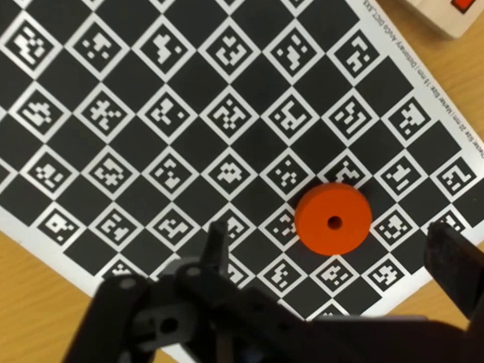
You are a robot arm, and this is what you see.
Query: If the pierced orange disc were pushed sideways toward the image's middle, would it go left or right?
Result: Left
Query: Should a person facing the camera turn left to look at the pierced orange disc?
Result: Yes
